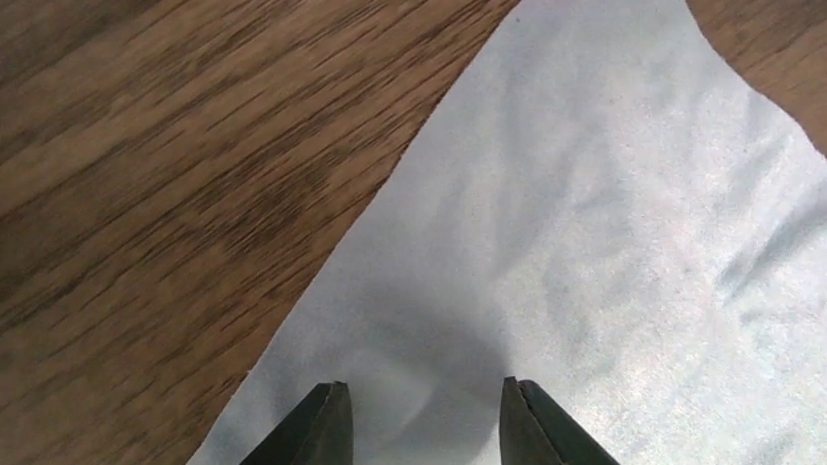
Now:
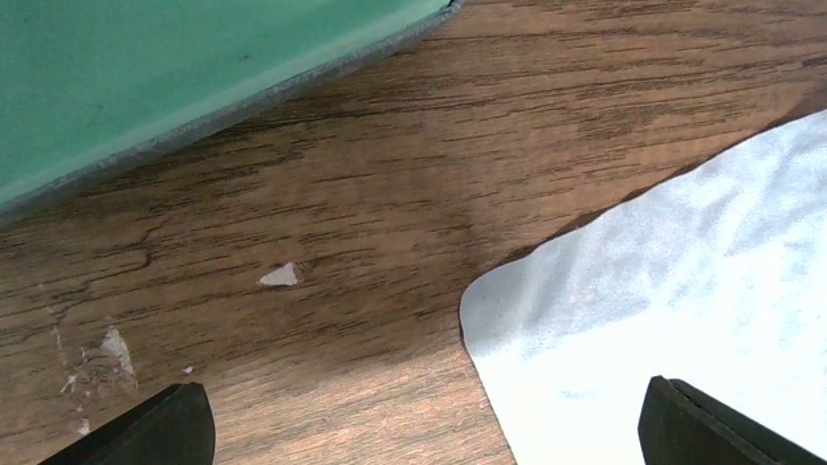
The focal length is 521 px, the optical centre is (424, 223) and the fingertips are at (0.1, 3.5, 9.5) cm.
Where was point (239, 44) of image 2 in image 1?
out of view
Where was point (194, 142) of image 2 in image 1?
out of view
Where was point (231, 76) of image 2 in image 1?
out of view
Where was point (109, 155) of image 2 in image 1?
out of view
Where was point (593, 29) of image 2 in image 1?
[170, 112]
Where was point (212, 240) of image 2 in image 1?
out of view
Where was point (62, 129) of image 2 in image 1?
out of view
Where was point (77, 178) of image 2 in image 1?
out of view
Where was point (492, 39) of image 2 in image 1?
[35, 202]
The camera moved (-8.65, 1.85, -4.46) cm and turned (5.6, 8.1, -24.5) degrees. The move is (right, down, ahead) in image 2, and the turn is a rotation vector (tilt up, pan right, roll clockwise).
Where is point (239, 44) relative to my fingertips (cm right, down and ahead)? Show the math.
Same point in image 1: out of view, so can't triangulate
Estimated depth ~ 10.3 cm
Right of the camera = (x - centre x) * depth / focal length = (239 - 424) * 10.3 / 521 = -3.7 cm
Down from the camera = (y - centre y) * depth / focal length = (44 - 223) * 10.3 / 521 = -3.5 cm
Offset = (right, down, depth) - fingertips = (-3.7, -3.5, 10.3) - (0.1, 3.5, 9.5) = (-3.8, -7.0, 0.8) cm
Between the fingers? no
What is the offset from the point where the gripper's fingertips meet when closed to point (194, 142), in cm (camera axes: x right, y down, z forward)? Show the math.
Same point in image 1: out of view, so can't triangulate
Estimated depth ~ 10.2 cm
Right of the camera = (x - centre x) * depth / focal length = (194 - 424) * 10.2 / 521 = -4.5 cm
Down from the camera = (y - centre y) * depth / focal length = (142 - 223) * 10.2 / 521 = -1.6 cm
Offset = (right, down, depth) - fingertips = (-4.5, -1.6, 10.2) - (0.1, 3.5, 9.5) = (-4.6, -5.1, 0.7) cm
Between the fingers? no
